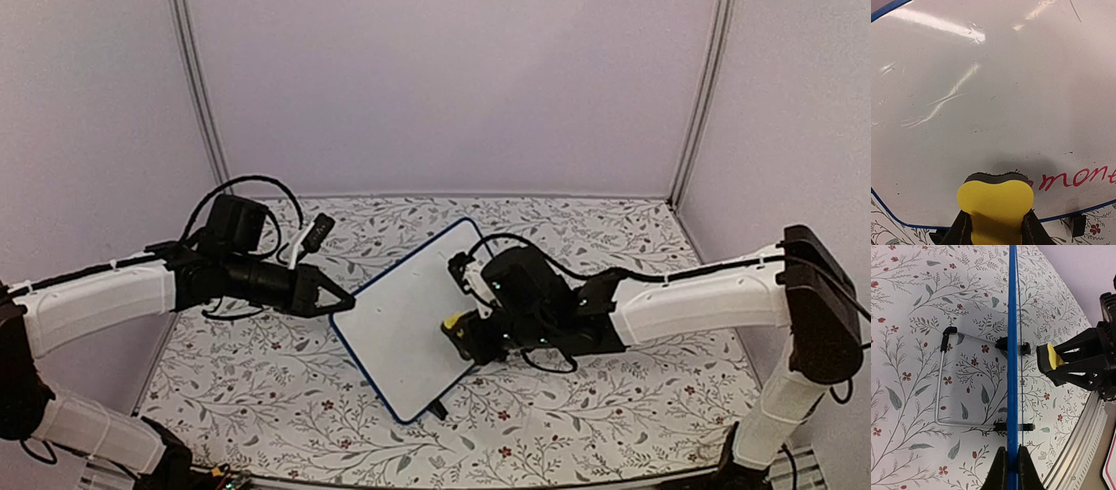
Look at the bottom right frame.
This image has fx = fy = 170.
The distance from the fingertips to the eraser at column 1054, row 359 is 14.9 centimeters.
